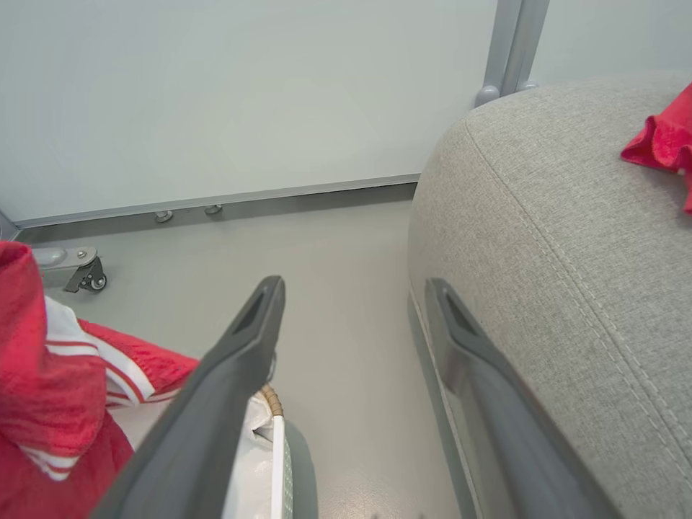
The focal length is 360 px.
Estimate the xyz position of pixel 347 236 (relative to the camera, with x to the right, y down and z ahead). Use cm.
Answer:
(0.2, -4.6, 69.4)

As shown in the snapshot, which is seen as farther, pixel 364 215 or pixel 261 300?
pixel 364 215

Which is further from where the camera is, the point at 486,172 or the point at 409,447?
the point at 409,447

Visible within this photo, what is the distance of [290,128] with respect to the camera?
603mm

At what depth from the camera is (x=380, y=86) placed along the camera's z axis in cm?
56.3

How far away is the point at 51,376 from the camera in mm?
161

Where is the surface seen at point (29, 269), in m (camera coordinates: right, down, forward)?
(-0.156, 0.005, 0.166)

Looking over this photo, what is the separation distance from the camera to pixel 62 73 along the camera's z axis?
50.2 cm

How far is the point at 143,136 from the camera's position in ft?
1.928

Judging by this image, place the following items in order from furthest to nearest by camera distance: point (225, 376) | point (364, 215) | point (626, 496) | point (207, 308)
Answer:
point (364, 215) → point (207, 308) → point (626, 496) → point (225, 376)

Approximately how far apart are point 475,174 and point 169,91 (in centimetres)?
49.5

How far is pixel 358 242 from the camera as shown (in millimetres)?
680

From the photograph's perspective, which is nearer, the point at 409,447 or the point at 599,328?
the point at 599,328

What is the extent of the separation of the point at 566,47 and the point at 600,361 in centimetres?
57.2

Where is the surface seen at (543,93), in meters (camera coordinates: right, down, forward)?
(0.179, -0.151, 0.316)

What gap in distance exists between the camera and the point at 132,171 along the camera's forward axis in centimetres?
63.2

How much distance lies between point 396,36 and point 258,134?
26.7 centimetres

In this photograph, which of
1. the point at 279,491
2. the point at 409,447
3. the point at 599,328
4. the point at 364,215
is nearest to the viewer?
the point at 599,328

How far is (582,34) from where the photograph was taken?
20.78 inches

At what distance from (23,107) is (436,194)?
0.655 m

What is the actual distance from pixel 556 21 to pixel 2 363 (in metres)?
0.715

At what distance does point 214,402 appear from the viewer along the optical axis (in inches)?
2.65

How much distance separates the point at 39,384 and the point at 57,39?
0.552 meters
